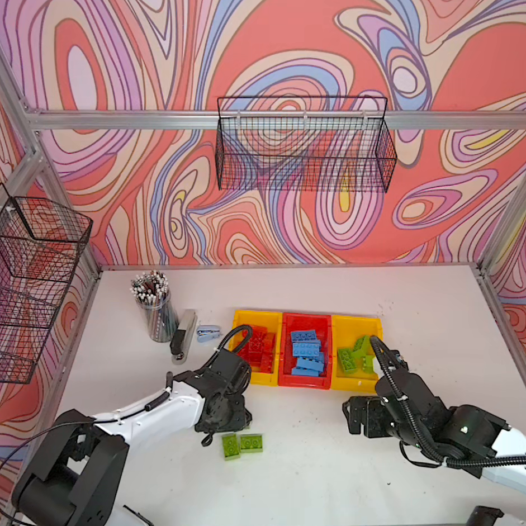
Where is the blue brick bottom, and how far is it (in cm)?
(308, 365), 97.7 cm
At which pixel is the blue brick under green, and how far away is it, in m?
(312, 352), 0.998 m
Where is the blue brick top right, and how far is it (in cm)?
(302, 341), 104.6 cm
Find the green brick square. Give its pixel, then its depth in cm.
(247, 442), 87.6 cm
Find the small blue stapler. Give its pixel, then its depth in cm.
(203, 335), 104.8 cm
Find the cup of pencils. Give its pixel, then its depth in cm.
(151, 289), 95.1 cm
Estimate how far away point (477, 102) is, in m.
0.934
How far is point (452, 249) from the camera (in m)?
1.256
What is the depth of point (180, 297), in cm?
128.1
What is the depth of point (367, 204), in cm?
113.6
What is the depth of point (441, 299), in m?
1.183
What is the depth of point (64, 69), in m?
0.861
